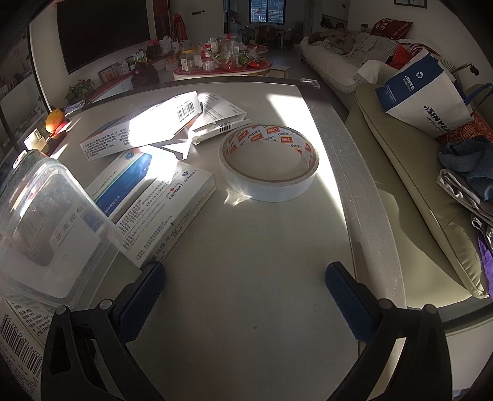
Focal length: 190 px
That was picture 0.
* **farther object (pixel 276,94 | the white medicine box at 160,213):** pixel 276,94
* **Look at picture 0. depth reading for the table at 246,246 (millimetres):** 119
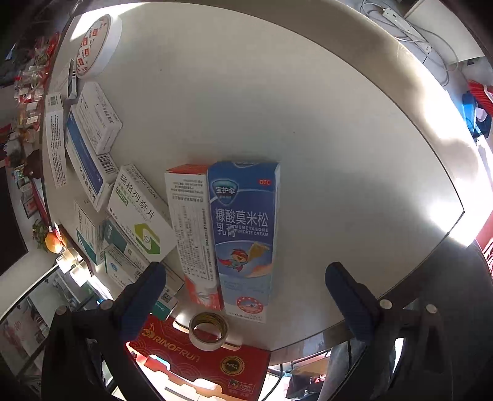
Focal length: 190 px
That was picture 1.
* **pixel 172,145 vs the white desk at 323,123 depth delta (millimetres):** 38
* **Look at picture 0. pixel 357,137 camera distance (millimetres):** 578
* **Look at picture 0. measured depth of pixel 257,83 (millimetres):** 296
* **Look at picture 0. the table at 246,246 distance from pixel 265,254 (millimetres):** 13
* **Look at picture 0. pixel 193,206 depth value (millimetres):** 123
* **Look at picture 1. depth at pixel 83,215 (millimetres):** 193
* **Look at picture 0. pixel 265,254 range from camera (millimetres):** 116
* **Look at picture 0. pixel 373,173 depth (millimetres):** 515
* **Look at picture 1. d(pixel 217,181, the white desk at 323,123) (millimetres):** 75
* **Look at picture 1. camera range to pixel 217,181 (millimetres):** 118
